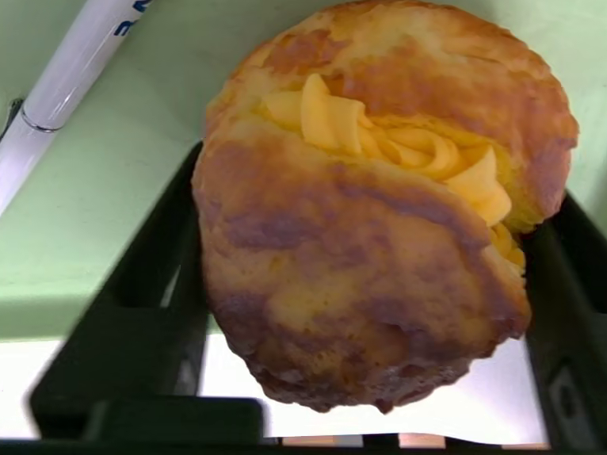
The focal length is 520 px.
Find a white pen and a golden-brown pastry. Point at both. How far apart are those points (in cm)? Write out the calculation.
White pen: at (108, 34), depth: about 9.7 cm
Golden-brown pastry: at (372, 217), depth: about 7.5 cm
Difference across the image: about 5.7 cm
Depth difference = 9.7 - 7.5 = 2.2 cm
Distance = sqrt(difference across the image^2 + depth difference^2) = sqrt(5.7^2 + 2.2^2) = 6.1 cm
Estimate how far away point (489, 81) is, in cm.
8.4
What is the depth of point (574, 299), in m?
0.081
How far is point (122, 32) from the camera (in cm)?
9.7
